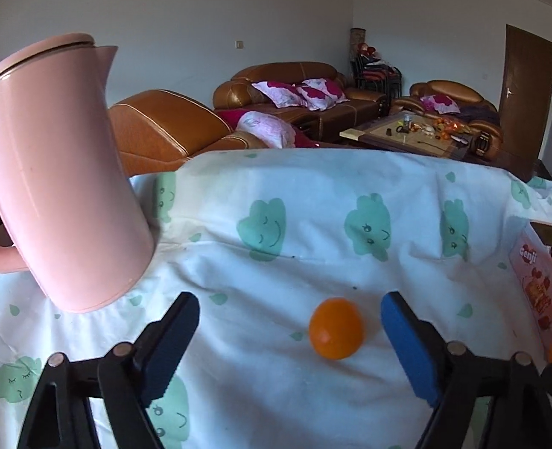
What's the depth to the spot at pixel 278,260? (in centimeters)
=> I'd say 21.9 cm.
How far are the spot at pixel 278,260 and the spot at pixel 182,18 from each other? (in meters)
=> It comes to 2.513 m.
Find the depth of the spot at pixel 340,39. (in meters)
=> Maybe 3.323 m.
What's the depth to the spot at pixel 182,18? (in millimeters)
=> The spot at pixel 182,18 sits about 1676 mm away.
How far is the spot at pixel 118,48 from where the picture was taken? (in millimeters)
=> Roughly 1423 mm.
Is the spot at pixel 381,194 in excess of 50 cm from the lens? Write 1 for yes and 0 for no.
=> 0
